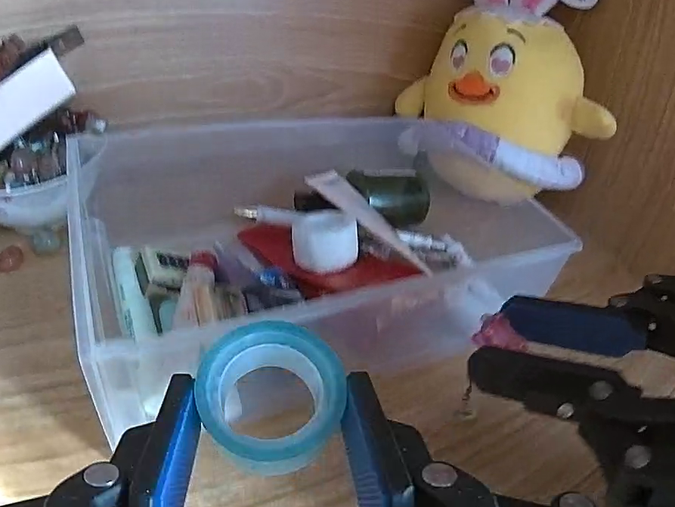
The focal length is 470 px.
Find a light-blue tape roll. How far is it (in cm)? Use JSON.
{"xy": [273, 455], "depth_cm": 10.3}
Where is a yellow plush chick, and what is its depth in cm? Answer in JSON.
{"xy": [507, 114], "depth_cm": 31.4}
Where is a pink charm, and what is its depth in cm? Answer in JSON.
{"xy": [500, 330], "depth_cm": 16.3}
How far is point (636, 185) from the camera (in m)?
0.32
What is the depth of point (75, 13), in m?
0.28
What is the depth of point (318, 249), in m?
0.26
